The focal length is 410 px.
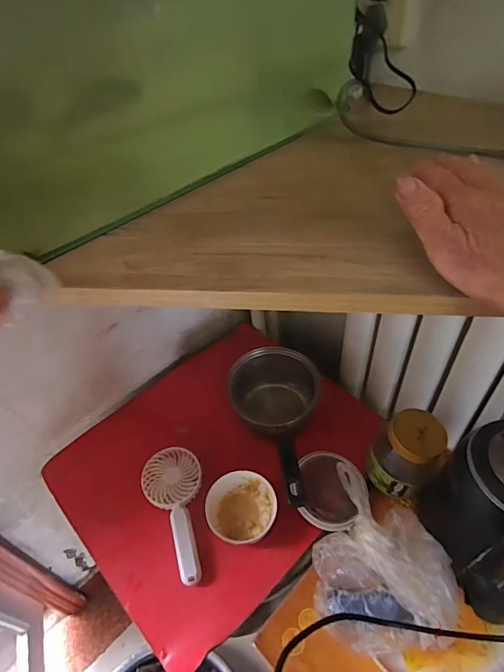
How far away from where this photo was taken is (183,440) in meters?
0.784

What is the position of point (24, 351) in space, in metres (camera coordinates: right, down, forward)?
(-0.386, 0.026, 0.693)

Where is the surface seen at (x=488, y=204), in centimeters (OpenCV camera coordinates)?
(14.7, -8.2, 25.4)

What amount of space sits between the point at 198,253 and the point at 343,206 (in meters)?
0.132

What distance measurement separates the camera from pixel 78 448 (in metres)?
0.790

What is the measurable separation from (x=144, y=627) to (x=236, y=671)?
0.511 meters

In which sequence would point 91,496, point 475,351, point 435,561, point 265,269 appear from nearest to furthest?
point 265,269 → point 435,561 → point 475,351 → point 91,496

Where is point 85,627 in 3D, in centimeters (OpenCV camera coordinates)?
(-45.3, 79.6, 111.2)

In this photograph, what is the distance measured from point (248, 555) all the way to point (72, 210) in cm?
55.2

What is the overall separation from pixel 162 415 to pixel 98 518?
22.0cm

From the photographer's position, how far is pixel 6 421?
72.8 centimetres

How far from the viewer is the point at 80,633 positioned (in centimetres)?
111.2

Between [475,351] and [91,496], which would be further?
[91,496]

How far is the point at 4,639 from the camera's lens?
109.7 centimetres

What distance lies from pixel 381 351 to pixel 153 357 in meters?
0.475

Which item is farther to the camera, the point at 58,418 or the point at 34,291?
the point at 58,418

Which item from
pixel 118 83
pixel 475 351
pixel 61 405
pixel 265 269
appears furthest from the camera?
pixel 61 405

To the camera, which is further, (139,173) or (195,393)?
(195,393)

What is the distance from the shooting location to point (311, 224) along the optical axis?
1.119 feet

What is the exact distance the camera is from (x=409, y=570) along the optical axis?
20.21 inches

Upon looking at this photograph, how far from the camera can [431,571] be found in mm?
521

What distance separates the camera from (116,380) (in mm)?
861

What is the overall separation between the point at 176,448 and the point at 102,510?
15.8 cm
